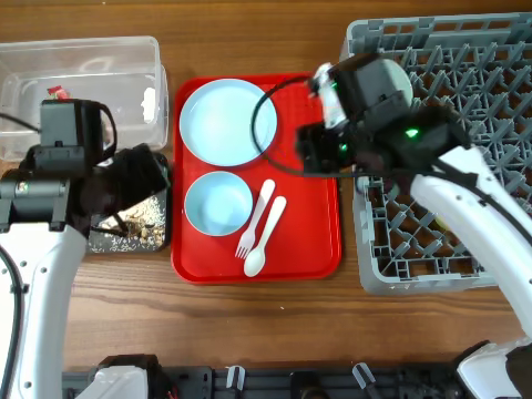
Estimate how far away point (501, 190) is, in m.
0.457
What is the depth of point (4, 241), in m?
0.439
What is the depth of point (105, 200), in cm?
56.3
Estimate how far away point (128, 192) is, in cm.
63.2
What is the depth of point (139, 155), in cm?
66.0
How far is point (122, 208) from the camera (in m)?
0.640
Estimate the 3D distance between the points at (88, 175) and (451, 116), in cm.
35.9
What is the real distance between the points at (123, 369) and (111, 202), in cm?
23.6
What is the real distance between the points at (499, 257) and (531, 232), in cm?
3.5
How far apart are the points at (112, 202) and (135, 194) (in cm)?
5.2
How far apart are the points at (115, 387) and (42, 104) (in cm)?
33.7
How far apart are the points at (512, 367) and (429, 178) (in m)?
0.193
